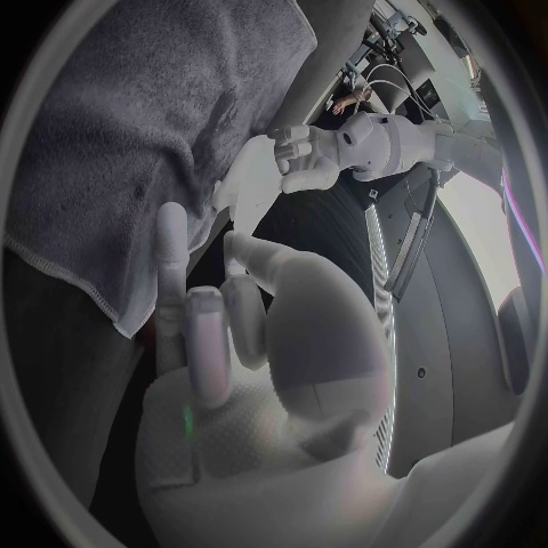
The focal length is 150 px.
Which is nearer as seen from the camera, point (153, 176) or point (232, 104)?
point (153, 176)

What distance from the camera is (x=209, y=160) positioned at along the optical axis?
14.4 centimetres

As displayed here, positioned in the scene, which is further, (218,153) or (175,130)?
(218,153)

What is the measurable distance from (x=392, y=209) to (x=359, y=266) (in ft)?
3.994

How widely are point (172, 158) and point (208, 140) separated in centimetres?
4.9

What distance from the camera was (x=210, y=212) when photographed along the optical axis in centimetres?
25.1

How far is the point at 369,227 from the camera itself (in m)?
2.077

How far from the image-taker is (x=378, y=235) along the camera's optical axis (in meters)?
1.927

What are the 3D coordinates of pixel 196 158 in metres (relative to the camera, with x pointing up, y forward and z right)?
(0.089, 0.121, -0.070)

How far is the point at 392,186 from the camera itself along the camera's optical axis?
1.955 meters

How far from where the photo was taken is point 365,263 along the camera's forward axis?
5.384ft

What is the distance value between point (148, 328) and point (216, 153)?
22.8 centimetres

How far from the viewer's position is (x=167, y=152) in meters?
0.077

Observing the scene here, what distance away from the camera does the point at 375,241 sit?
1.916 metres

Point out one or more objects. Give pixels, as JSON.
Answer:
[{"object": "mask", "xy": [243, 182]}]

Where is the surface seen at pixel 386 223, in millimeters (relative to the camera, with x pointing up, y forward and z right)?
(620, 1908, 1774)

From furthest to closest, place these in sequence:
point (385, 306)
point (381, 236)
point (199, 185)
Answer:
point (381, 236)
point (385, 306)
point (199, 185)

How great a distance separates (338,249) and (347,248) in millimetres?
190
